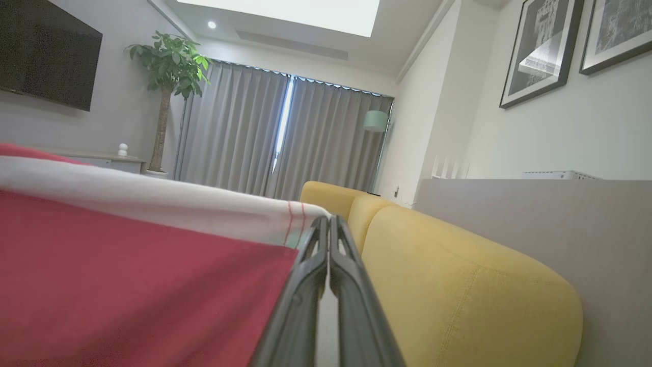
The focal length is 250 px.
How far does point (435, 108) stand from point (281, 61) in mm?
2679

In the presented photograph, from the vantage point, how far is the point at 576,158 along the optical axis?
2.930 feet

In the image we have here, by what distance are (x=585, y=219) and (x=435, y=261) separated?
0.362m

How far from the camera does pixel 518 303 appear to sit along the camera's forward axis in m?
0.472

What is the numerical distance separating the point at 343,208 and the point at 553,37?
6.756 feet

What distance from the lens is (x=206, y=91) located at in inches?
143.45

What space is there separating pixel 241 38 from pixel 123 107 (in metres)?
1.774

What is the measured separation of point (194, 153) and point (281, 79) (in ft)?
5.480

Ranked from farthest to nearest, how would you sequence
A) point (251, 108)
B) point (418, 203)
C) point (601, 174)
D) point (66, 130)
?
point (251, 108) → point (66, 130) → point (418, 203) → point (601, 174)

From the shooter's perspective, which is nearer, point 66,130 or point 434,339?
point 434,339

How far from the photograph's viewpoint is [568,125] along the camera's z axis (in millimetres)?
955

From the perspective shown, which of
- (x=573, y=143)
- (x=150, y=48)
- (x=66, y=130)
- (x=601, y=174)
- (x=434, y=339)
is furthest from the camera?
(x=150, y=48)

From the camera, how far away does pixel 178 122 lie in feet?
11.702

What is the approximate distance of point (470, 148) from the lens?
5.513ft

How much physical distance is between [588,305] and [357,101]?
3.524 meters

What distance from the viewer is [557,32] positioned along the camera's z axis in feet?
3.431

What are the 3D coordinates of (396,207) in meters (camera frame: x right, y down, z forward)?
(0.400, 0.019, 1.431)

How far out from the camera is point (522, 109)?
1.242 metres

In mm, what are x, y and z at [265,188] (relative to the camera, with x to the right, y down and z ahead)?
(-896, -231, 3730)

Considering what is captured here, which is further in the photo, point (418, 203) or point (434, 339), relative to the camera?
point (418, 203)

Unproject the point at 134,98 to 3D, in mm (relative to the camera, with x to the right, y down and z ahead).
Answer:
(-2149, -1187, 2747)

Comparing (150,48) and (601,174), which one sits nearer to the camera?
(601,174)

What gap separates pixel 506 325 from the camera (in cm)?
47.0
